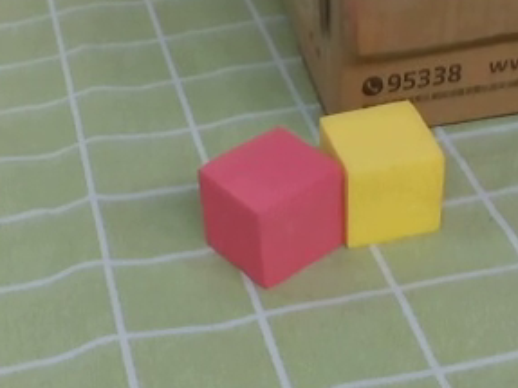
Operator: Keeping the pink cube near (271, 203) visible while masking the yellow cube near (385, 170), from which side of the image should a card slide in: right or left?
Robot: Right.
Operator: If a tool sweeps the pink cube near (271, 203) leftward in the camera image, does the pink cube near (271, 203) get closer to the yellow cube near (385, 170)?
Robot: No.
